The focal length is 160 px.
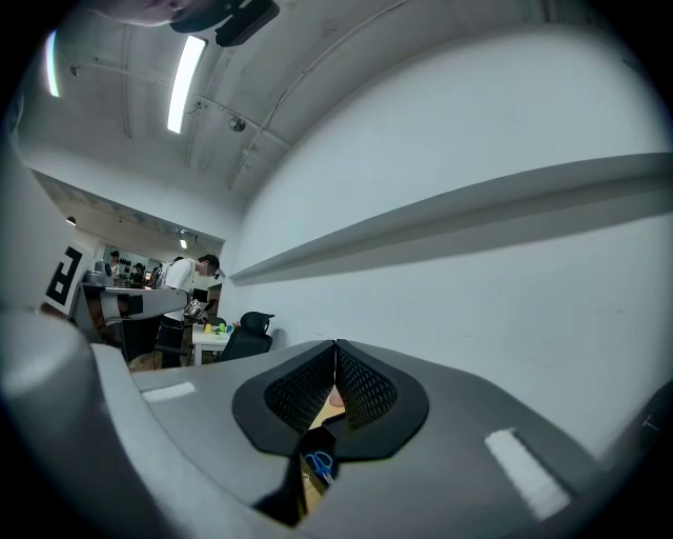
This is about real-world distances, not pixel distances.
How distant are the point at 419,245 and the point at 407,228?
0.093 m

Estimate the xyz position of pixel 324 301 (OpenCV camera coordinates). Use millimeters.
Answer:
(-70, 211, 859)

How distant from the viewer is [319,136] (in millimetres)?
1208

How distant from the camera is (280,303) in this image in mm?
1187

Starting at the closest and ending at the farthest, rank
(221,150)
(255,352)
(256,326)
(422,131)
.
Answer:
1. (422,131)
2. (255,352)
3. (256,326)
4. (221,150)

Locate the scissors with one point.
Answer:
(319,463)

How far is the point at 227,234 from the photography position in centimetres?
247.9

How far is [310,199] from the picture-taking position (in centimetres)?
94.5

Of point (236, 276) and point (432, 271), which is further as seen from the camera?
point (236, 276)

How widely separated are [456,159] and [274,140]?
2035 millimetres

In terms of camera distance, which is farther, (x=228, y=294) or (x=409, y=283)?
(x=228, y=294)

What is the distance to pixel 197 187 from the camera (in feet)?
7.015

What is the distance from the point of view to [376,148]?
65.1 centimetres

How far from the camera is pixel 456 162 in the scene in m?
0.382

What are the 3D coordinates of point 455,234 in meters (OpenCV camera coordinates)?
(0.424, -0.105, 0.485)

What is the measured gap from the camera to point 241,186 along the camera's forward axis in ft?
8.093

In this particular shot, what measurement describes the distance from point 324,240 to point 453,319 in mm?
648

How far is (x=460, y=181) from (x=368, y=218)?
331 millimetres
